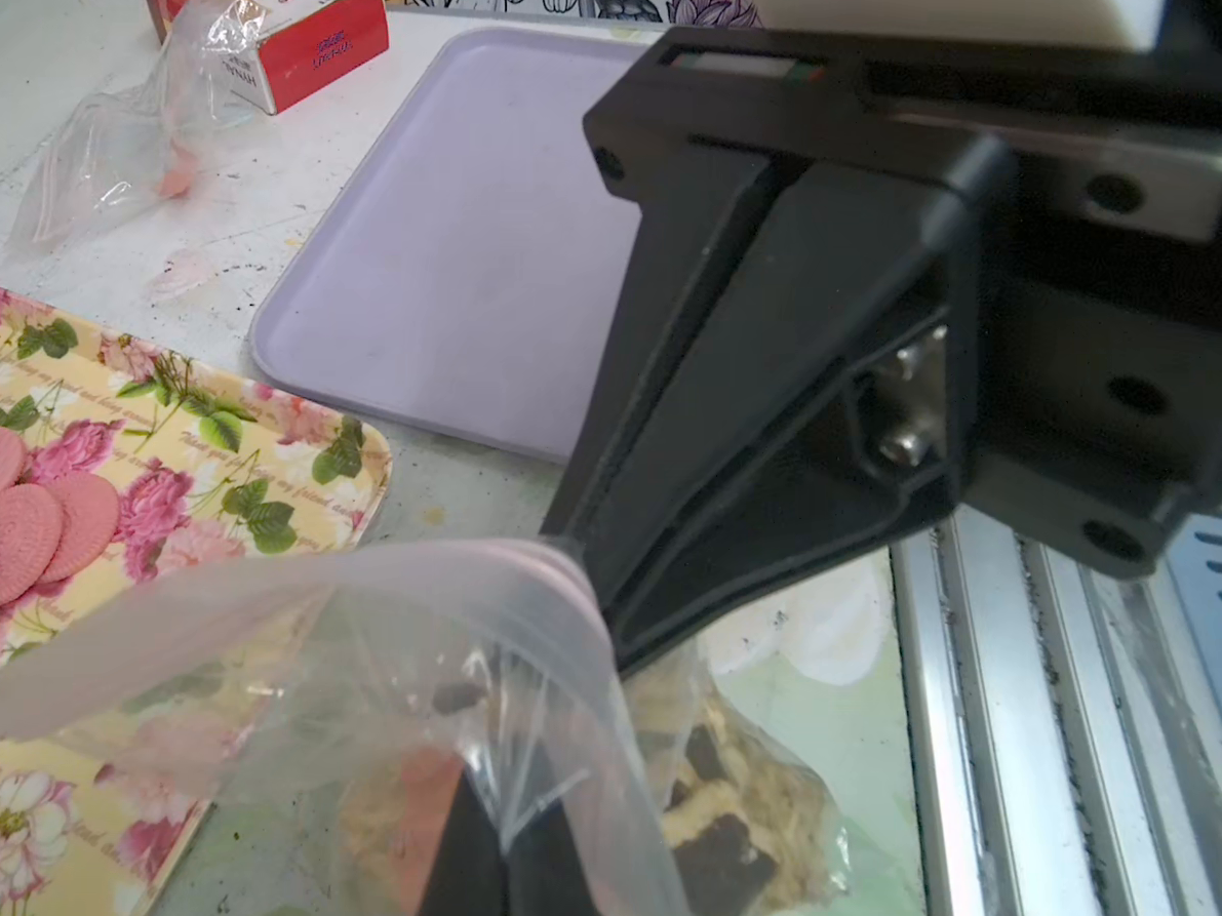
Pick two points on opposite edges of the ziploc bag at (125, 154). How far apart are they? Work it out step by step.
Real span ≈ 18.5 cm
Edges: (19, 253), (262, 28)
Span in the image = sqrt((262 - 19)^2 + (253 - 28)^2) = 331 px
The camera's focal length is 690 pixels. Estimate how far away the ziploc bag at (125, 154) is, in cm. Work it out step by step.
Depth = focal length * real span / span in the image = 690 * 18.5 / 331 = 38.6 cm
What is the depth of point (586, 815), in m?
0.084
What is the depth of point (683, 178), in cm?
10.7
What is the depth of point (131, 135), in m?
0.415
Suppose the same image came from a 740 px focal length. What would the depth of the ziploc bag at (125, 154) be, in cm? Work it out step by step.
Depth = focal length * real span / span in the image = 740 * 18.5 / 331 = 41.4 cm
